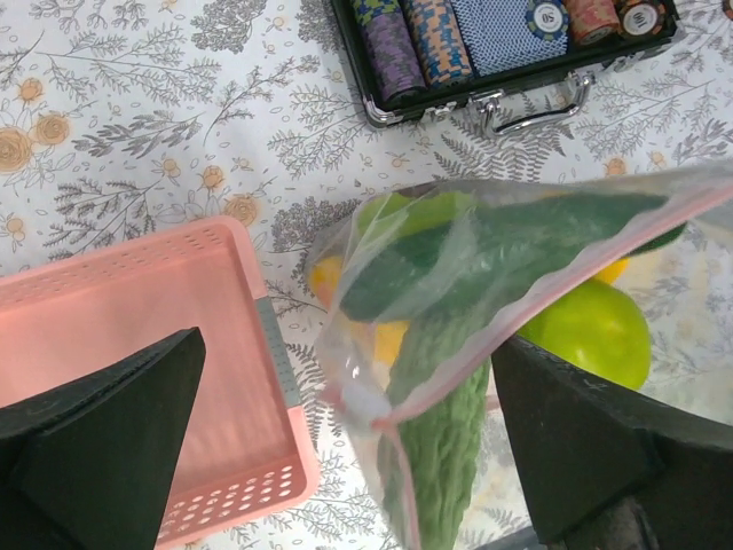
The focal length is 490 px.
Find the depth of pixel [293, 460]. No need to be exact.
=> Approx. 16 inches
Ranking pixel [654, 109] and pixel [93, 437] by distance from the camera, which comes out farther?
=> Pixel [654, 109]
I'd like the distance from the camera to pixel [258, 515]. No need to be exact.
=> Approx. 13 inches
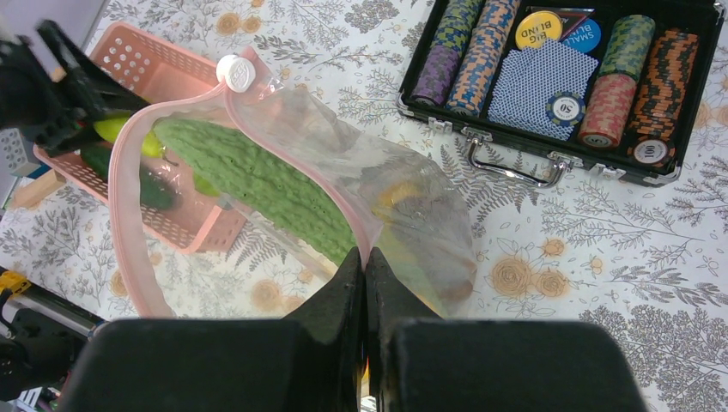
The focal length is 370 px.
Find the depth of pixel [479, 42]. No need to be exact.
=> Approx. 17 inches
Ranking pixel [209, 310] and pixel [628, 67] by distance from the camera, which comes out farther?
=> Pixel [209, 310]
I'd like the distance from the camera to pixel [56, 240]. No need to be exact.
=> Approx. 21 inches
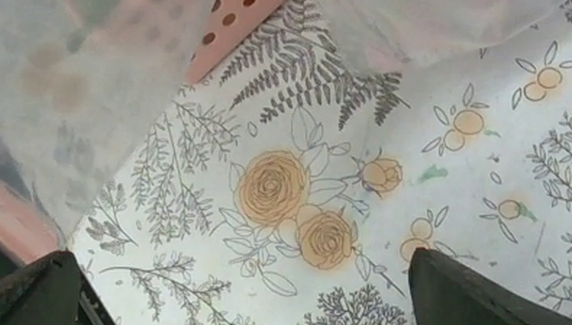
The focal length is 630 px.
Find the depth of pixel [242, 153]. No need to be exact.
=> Approx. 13 inches
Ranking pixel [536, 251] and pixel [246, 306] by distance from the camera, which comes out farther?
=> Pixel [246, 306]
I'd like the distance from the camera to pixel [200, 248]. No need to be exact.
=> Approx. 13 inches
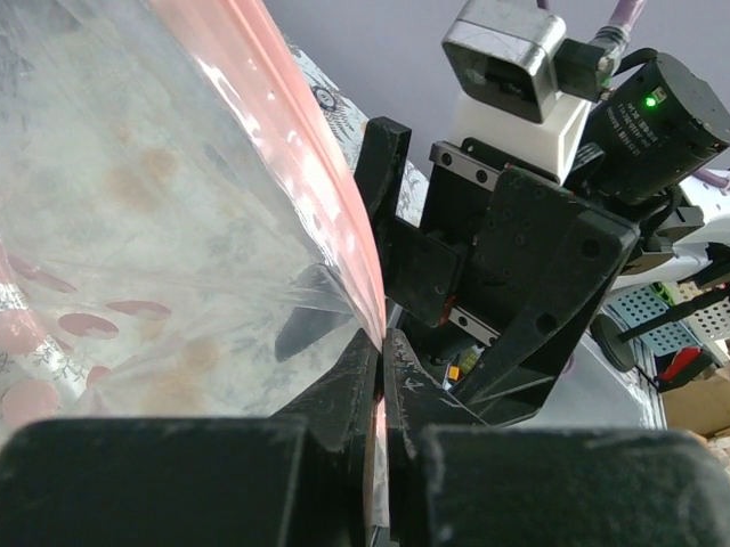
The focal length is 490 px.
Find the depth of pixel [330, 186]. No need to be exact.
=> Approx. 3 inches
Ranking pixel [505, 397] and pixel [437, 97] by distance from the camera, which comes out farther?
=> Pixel [437, 97]
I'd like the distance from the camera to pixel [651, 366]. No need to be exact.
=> Approx. 36 inches
